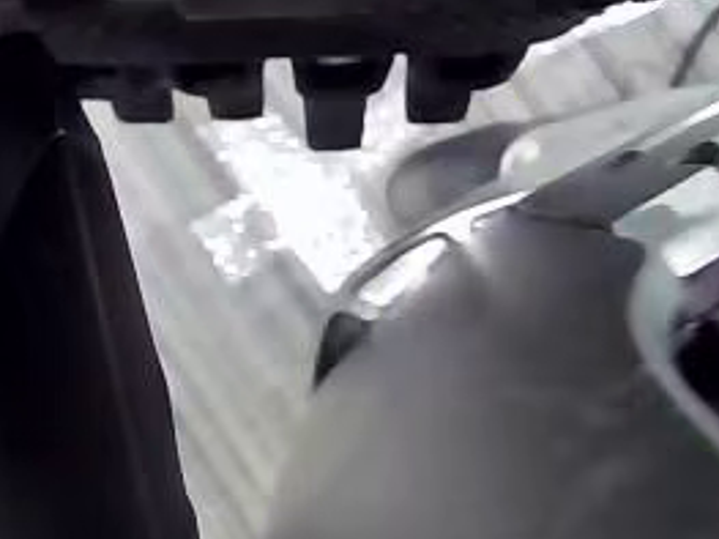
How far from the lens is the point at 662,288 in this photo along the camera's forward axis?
12.5 cm

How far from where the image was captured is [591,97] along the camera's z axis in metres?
0.65

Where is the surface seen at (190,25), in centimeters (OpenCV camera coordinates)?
(-1.5, -2.1, 7.0)

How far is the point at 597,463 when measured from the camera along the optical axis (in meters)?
0.09

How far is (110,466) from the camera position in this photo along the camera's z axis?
6.5 centimetres

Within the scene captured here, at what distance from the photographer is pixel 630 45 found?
0.64m

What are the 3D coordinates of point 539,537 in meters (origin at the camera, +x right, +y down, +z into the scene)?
(0.017, 0.025, 0.086)

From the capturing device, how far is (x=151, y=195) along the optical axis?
65.5 cm

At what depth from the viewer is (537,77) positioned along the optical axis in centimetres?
64.0

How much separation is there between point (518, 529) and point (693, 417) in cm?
2.1

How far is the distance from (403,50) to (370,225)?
1.887 ft

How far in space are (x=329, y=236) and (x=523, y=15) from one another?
1.934 ft

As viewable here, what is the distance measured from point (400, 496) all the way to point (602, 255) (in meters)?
0.06

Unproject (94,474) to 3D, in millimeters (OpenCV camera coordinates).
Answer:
(-20, 16, 62)

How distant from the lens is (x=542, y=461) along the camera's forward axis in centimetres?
9.5

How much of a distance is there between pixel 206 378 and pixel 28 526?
0.66 metres

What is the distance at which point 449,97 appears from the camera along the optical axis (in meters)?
0.12

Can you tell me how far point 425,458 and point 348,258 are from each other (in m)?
0.57
